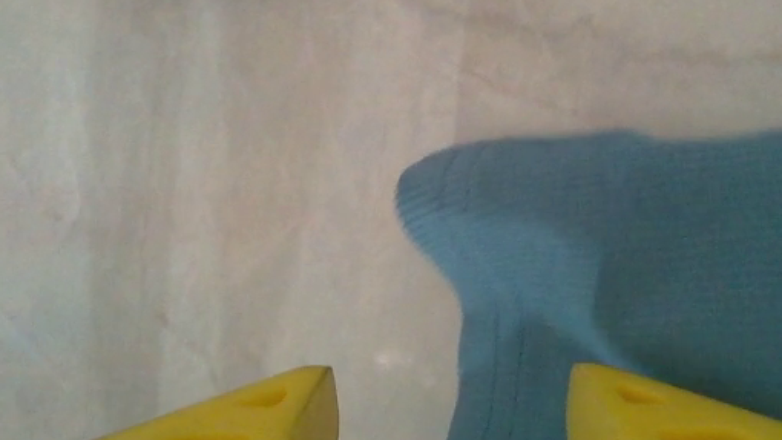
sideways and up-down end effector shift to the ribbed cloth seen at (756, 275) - right 0.05 metres; up 0.02 metres
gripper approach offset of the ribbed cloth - 0.01 metres
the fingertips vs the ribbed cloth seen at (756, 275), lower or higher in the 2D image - lower
